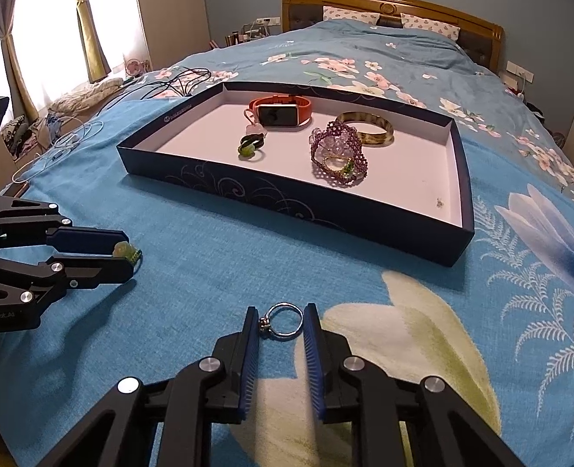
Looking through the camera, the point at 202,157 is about 23.5 cm away.
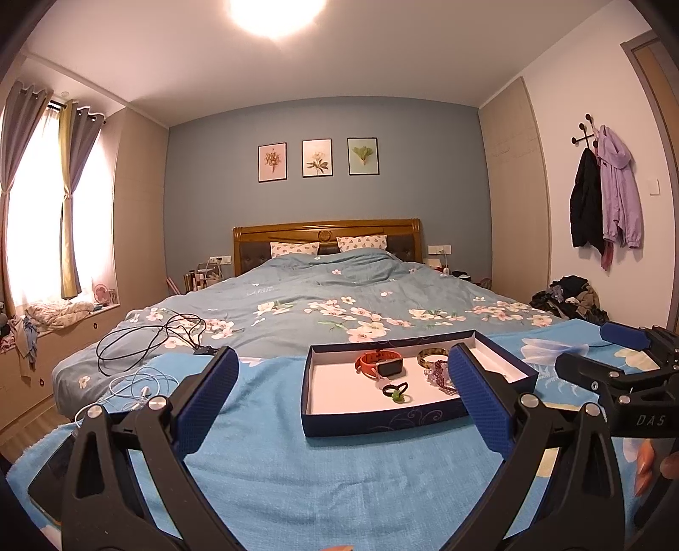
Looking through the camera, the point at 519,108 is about 158.9 cm away.
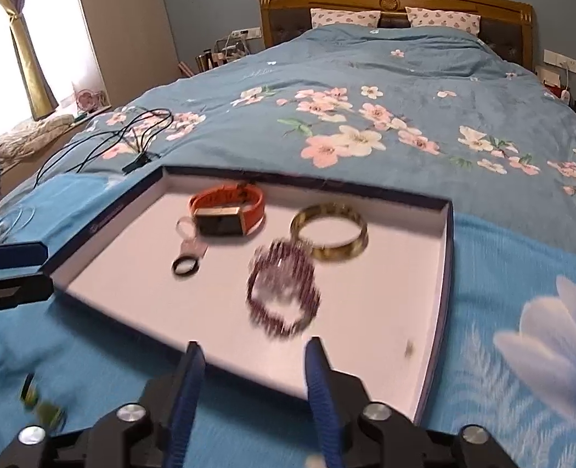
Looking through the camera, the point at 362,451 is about 6.5 cm away.
